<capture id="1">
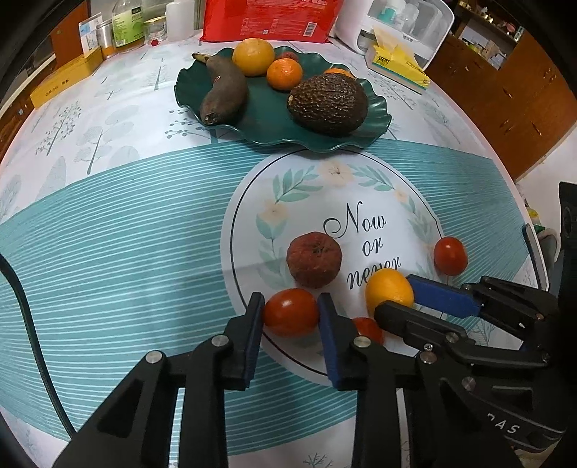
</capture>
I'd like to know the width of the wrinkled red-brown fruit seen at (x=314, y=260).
3.2 cm
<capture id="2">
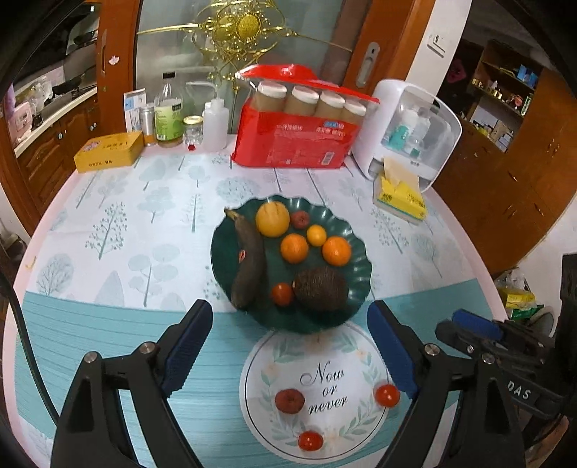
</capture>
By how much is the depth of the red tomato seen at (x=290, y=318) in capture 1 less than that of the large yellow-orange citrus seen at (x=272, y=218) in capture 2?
21.5 cm
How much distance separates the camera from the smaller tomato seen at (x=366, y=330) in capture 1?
11.4 cm
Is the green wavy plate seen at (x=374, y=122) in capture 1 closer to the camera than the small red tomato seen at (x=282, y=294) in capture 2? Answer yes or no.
yes
